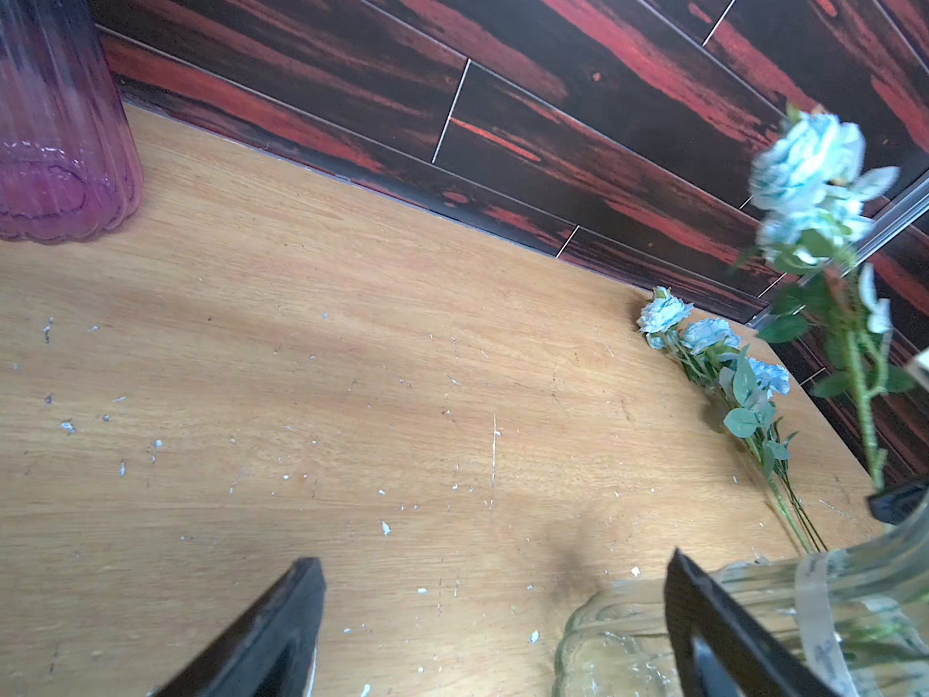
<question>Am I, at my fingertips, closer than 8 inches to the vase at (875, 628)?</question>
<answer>Yes.</answer>
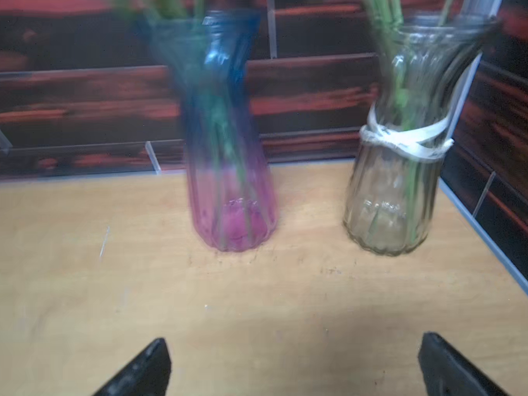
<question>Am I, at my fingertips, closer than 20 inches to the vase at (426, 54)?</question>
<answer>Yes.</answer>
